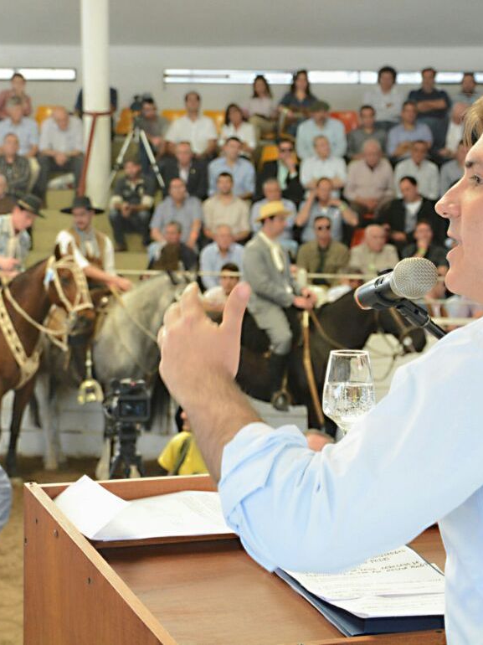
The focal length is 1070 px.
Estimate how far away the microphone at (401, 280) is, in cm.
153.7
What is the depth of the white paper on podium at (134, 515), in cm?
191.7
